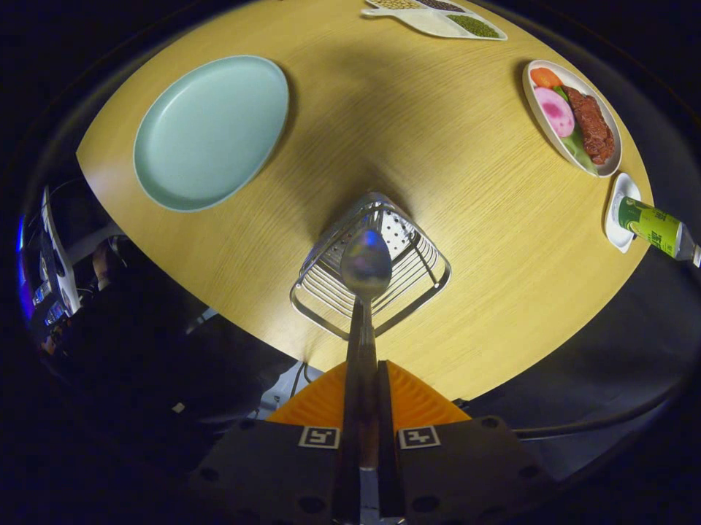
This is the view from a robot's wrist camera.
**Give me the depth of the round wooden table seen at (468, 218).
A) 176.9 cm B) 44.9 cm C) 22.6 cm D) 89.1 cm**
C

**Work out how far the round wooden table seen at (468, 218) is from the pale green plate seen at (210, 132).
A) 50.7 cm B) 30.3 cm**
B

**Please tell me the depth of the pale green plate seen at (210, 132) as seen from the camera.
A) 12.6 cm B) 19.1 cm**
B

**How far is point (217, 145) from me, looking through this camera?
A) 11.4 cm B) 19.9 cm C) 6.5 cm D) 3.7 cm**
B

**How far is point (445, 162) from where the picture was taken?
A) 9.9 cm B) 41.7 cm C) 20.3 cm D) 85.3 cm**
C

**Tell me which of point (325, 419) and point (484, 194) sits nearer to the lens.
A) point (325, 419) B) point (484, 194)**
A

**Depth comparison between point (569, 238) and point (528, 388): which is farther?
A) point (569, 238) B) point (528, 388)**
B

